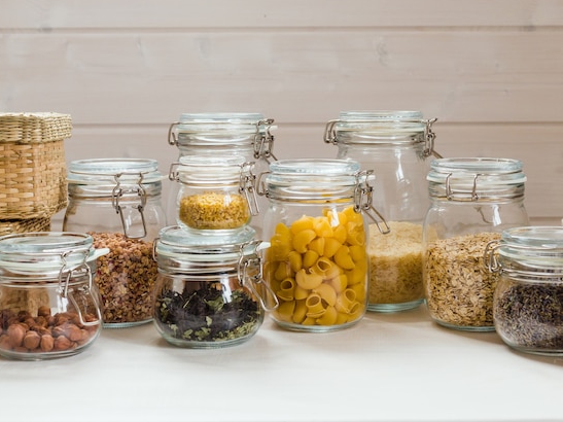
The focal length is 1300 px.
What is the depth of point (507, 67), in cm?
169.2
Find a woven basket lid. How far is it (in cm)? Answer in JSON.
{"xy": [4, 128], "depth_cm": 128.6}
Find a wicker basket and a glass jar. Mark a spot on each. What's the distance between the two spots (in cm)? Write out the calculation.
Wicker basket: pixel (7, 164), depth ~ 129.3 cm
Glass jar: pixel (394, 197), depth ~ 138.6 cm
Gap in the image plane ~ 39.7 cm
Depth gap = 138.6 - 129.3 = 9.3 cm
Distance = sqrt(gap in the image plane**2 + depth gap**2) = sqrt(39.7**2 + 9.3**2) = 40.8 cm
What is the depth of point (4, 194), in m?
1.295
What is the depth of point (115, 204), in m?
1.325
